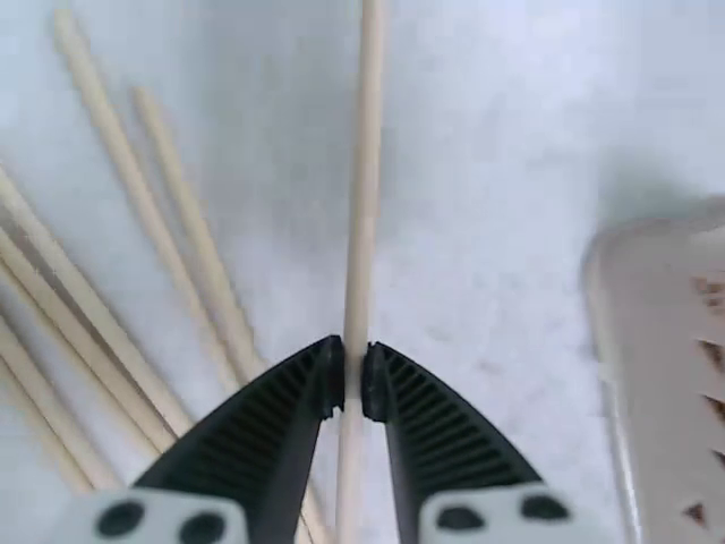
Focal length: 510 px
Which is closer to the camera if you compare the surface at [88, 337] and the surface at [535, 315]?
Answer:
surface at [88, 337]
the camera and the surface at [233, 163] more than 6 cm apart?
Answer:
Yes
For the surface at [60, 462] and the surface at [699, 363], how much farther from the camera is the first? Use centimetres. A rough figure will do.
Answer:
2
